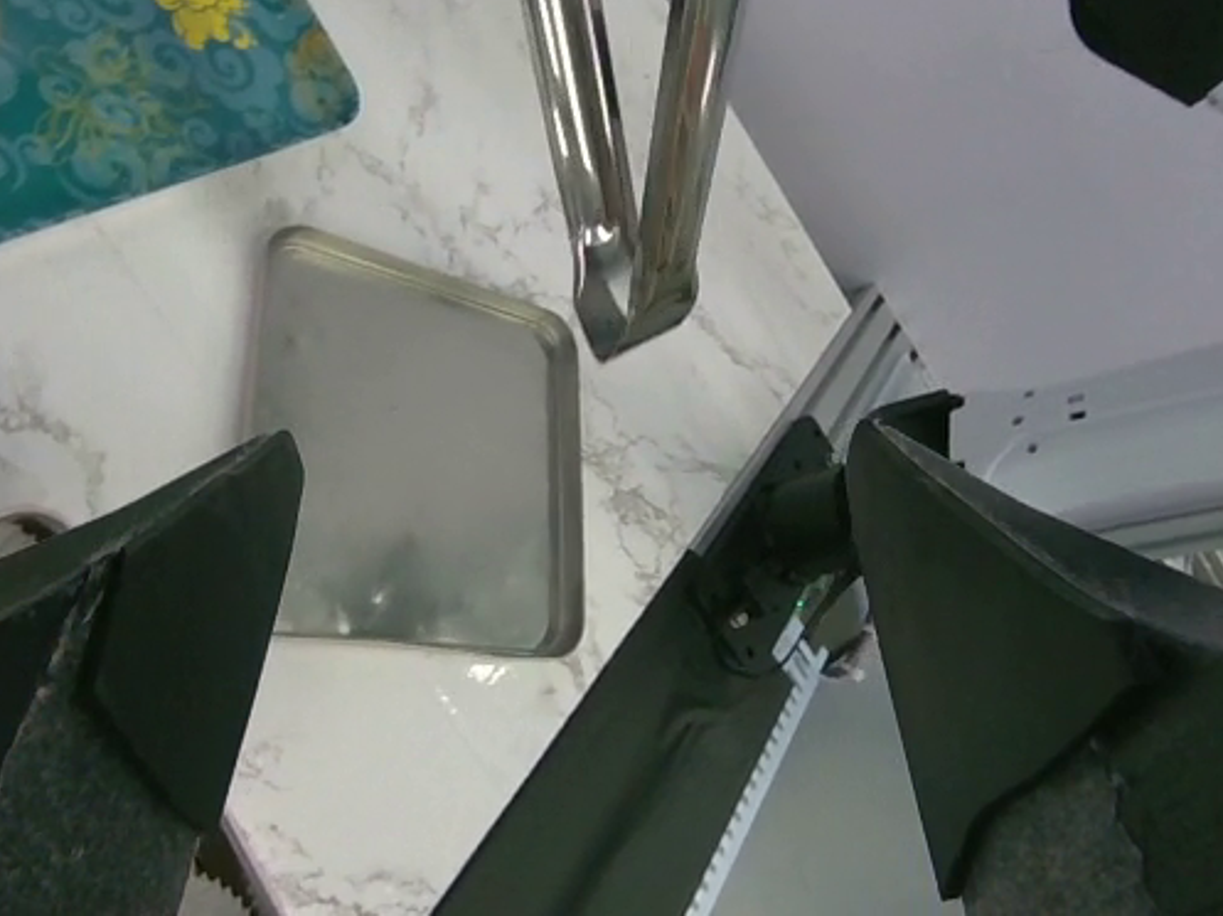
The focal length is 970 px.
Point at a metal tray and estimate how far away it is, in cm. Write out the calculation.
Pixel: (417, 449)
Edge pixels: (412, 264), (412, 643)
Size in the image = 643 - 264 = 379 px
Physical size ~ 18.5 cm
Depth = focal length * physical size / size in the image = 970 * 18.5 / 379 = 47.3 cm
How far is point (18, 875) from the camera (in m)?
0.077
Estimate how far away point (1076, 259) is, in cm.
75.7
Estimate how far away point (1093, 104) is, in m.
0.698
